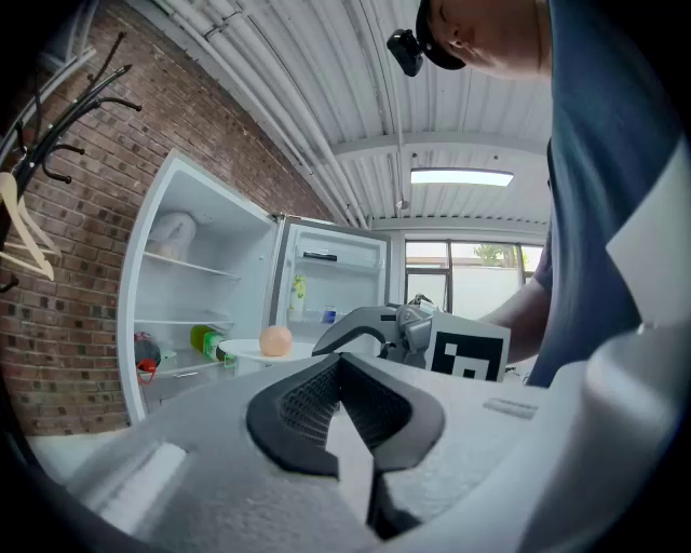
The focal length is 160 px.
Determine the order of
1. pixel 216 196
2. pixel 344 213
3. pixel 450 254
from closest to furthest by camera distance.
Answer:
1. pixel 216 196
2. pixel 344 213
3. pixel 450 254

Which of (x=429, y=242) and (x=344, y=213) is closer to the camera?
(x=344, y=213)

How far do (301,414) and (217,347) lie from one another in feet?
2.27

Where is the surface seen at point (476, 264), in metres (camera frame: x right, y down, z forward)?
(2.755, -0.218, 2.873)

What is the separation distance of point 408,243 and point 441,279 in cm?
101.4

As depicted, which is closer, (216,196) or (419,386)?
(419,386)

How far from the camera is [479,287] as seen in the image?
9.092ft

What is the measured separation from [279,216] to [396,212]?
2.81 meters

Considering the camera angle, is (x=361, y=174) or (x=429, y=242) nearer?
(x=361, y=174)

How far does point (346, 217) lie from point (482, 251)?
2.96m

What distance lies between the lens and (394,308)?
0.550 feet

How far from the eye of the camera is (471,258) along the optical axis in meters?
2.93

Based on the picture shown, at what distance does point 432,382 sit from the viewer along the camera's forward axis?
0.07 meters

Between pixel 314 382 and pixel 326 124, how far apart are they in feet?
6.83

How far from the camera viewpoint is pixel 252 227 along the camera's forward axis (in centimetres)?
63.3

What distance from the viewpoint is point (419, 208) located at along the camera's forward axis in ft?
9.02

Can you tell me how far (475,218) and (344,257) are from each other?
3.43 m

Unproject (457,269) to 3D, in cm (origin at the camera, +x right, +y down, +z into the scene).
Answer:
(231.9, -10.3, 298.8)

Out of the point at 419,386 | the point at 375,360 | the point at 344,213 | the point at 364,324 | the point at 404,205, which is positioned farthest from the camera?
the point at 344,213

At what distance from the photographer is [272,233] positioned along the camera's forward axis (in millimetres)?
641

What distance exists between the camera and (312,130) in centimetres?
110.1

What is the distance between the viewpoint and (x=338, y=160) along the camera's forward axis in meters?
1.65

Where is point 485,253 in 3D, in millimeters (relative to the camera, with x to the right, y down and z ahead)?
(2992, -453, 2839)
